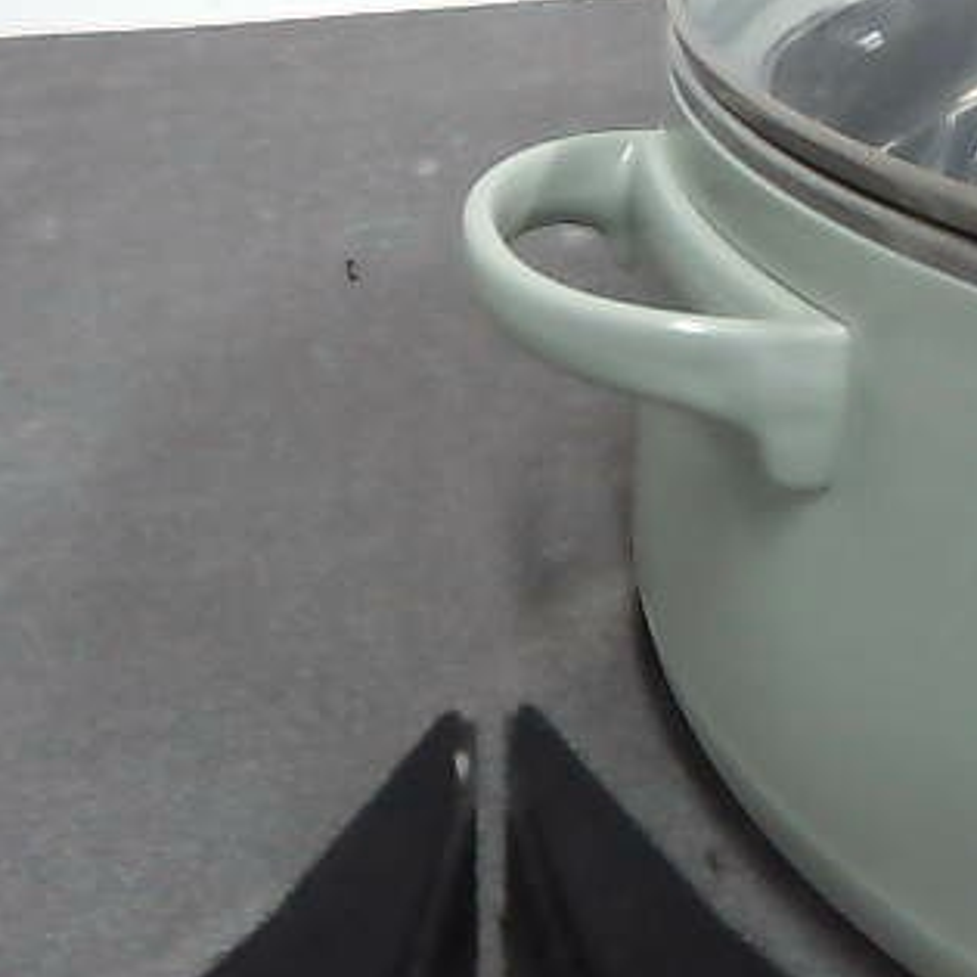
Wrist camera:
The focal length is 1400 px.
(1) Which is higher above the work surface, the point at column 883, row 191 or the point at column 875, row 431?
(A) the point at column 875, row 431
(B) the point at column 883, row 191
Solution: B
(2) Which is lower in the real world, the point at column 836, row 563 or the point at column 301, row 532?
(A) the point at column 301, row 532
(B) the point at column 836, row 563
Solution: A
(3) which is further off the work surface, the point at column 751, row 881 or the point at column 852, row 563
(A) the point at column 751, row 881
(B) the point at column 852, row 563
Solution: B
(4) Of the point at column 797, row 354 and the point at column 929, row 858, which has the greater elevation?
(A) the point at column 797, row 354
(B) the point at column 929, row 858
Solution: A
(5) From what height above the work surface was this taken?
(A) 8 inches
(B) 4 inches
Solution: A
